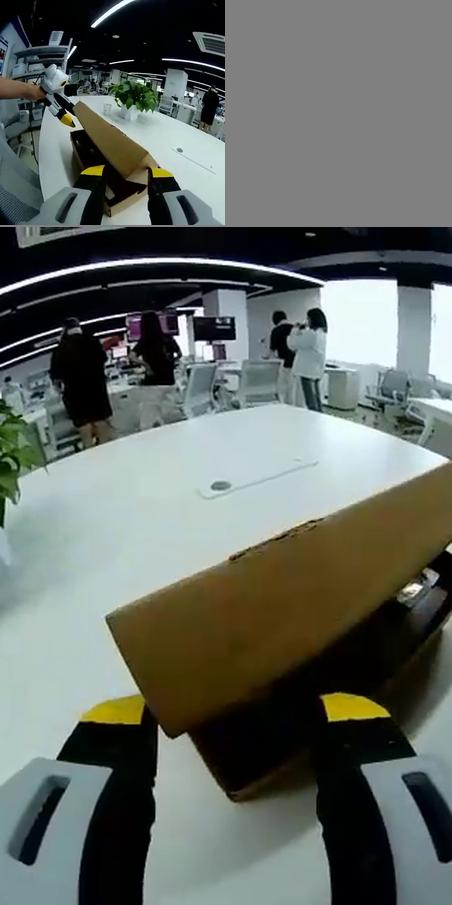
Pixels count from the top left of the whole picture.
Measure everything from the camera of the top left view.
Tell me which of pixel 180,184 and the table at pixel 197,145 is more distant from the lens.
the table at pixel 197,145
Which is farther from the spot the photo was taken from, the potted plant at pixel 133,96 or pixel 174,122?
pixel 174,122
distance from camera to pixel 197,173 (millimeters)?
about 231 millimetres
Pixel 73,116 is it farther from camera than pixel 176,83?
no
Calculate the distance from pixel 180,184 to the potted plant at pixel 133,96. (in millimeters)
about 573 millimetres
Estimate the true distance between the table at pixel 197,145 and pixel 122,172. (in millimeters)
about 640 millimetres
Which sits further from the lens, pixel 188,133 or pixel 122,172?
pixel 188,133
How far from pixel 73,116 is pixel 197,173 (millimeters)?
about 825 millimetres
